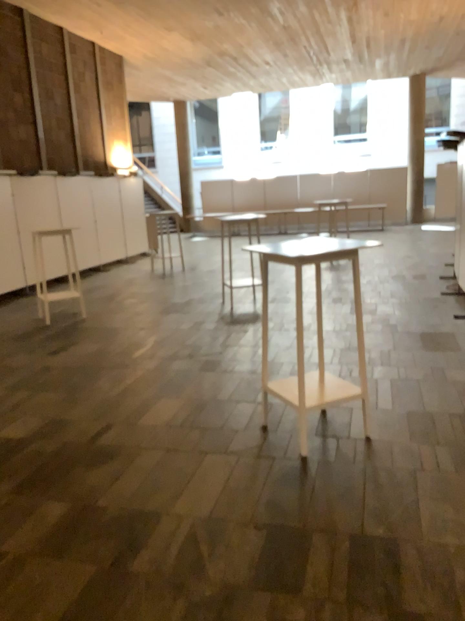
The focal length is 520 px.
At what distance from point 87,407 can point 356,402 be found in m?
1.99

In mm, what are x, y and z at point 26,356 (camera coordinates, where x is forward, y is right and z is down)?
(4891, -1915, 494)

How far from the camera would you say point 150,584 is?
2064 millimetres

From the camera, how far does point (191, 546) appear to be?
2297 mm

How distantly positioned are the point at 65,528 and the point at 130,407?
4.63 ft

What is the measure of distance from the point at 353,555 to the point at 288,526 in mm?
331

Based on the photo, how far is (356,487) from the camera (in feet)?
8.81

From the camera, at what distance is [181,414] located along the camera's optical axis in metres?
3.67

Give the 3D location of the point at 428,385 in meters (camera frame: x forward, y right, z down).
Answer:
(4.03, 1.52, 0.63)

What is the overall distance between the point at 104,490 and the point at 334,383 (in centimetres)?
158

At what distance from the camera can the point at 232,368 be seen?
4434 millimetres

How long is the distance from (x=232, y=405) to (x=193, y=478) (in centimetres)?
98

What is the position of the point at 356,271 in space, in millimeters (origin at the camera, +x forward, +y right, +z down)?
(2994, 713, -183)

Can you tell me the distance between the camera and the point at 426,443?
311 cm

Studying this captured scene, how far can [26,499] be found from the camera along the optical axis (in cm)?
274

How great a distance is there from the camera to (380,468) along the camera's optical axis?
9.39 feet

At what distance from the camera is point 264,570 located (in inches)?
82.5

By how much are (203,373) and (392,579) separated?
255 cm
